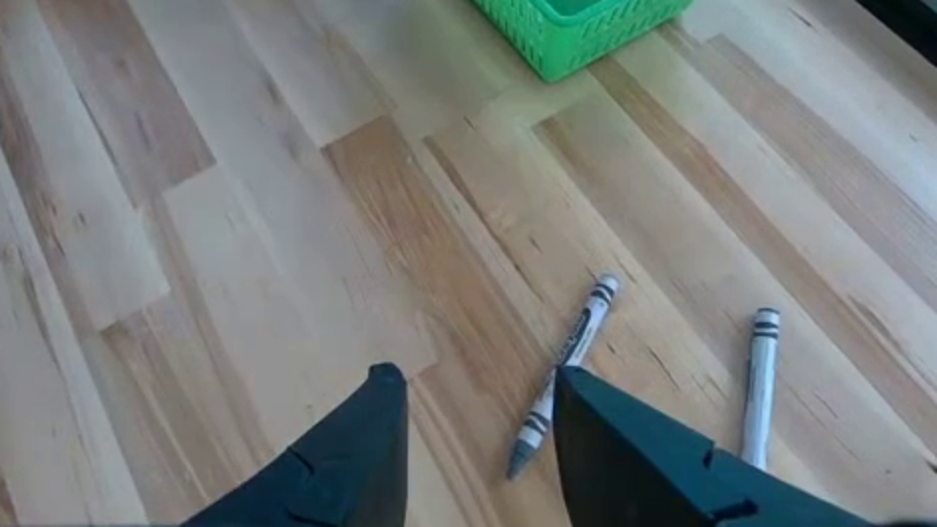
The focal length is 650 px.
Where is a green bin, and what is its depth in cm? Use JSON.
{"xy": [581, 26], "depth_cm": 26.7}
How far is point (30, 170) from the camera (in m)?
0.31
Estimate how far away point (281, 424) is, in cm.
25.6
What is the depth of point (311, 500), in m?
0.06
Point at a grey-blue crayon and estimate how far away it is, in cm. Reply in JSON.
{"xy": [595, 309], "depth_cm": 26.3}
